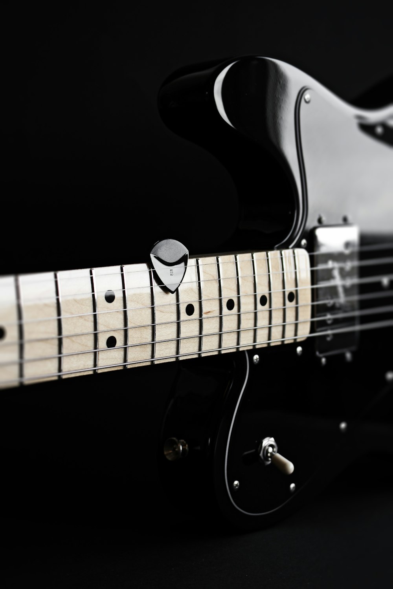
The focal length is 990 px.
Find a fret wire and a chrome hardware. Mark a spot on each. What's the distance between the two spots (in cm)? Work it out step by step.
Fret wire: pixel (58, 322), depth ≈ 45.0 cm
Chrome hardware: pixel (336, 288), depth ≈ 57.6 cm
Gap in the image plane ≈ 14.5 cm
Depth gap = 57.6 − 45.0 = 12.6 cm
Distance = √(gap in the image plane² + depth gap²) = √(14.5² + 12.6²) = 19.2 cm
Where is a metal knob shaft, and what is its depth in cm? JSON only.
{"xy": [274, 456], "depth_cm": 53.4}
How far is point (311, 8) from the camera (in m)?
0.70
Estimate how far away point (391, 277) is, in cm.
62.4
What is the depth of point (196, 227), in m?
0.64
